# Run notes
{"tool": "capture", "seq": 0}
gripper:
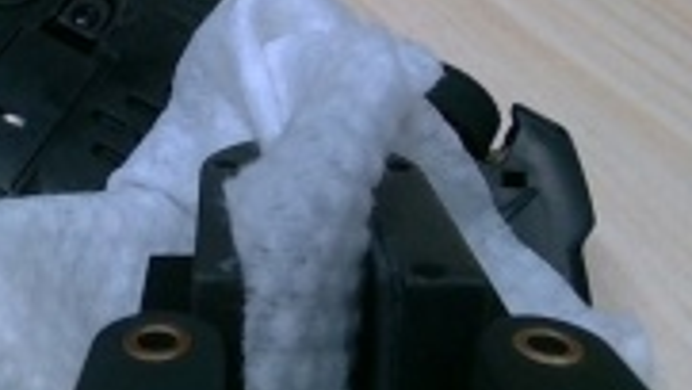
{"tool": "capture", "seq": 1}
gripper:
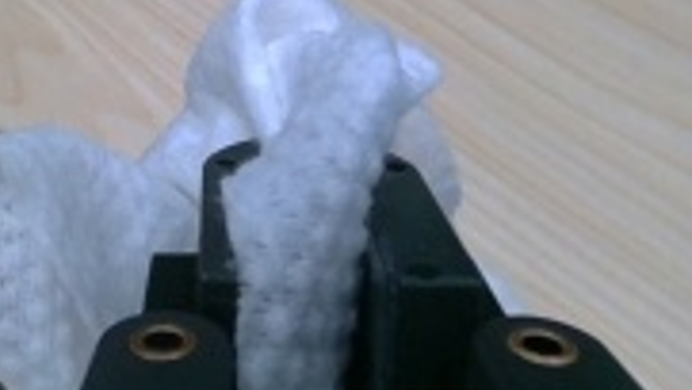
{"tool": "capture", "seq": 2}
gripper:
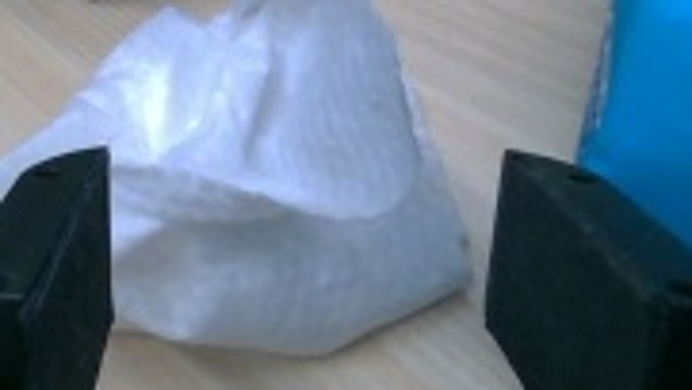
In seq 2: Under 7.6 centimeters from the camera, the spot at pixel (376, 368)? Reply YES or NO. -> NO
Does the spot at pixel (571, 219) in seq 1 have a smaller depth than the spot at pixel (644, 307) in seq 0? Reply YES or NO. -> NO
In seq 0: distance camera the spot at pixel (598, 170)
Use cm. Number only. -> 16.3
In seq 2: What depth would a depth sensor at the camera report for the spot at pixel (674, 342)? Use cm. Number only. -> 7.3
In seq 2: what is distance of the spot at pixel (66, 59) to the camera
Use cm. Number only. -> 20.2
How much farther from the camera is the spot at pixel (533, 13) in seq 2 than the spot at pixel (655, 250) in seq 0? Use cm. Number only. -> 4.7
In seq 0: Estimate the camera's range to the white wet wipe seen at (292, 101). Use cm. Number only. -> 8.7
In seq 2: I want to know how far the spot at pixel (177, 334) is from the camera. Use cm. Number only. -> 13.1
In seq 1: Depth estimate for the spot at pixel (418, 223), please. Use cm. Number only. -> 8.4
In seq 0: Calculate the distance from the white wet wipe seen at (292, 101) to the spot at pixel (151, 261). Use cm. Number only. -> 2.2
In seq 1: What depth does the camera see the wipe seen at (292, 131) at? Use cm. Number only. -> 8.8
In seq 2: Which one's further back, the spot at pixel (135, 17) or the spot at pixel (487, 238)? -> spot at pixel (135, 17)
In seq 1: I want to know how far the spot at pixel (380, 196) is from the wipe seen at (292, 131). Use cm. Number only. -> 1.2
